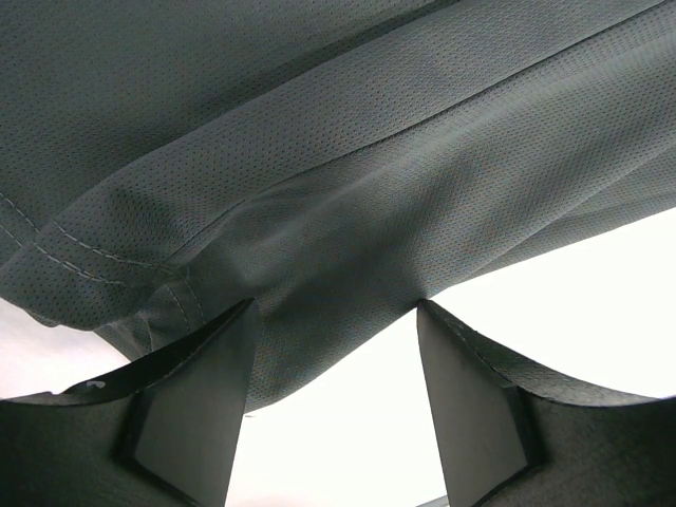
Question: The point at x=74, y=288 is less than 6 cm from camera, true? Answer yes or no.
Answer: no

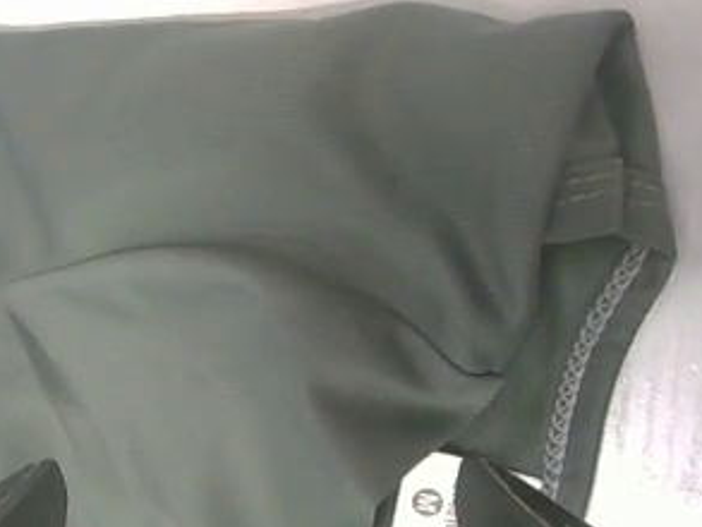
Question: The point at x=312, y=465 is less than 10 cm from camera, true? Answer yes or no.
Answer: no

